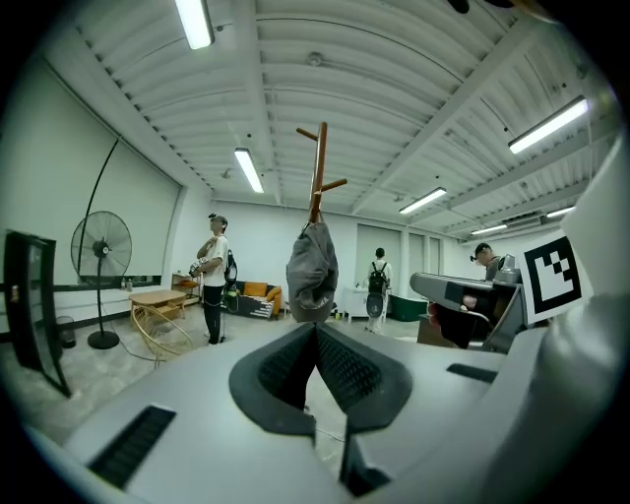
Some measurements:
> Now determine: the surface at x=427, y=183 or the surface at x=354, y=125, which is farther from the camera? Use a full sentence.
When the surface at x=427, y=183 and the surface at x=354, y=125 are compared by camera distance, the farther is the surface at x=427, y=183.
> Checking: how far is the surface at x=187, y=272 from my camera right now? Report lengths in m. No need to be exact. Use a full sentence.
The estimated depth of the surface at x=187, y=272 from the camera is 4.1 m.
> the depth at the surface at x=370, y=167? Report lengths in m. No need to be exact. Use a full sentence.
From where the picture was taken, the surface at x=370, y=167 is about 3.0 m away.
